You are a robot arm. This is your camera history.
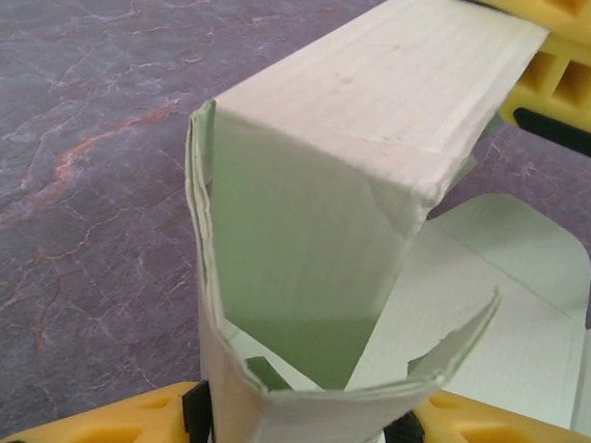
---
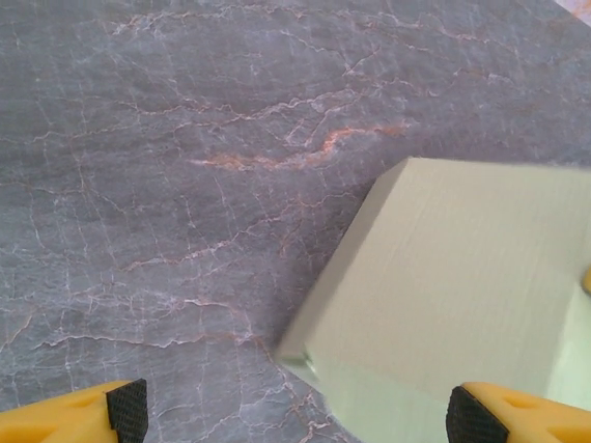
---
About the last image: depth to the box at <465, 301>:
183mm
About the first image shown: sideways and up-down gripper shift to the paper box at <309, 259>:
2mm to the right, 40mm up
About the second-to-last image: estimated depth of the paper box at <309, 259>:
69mm
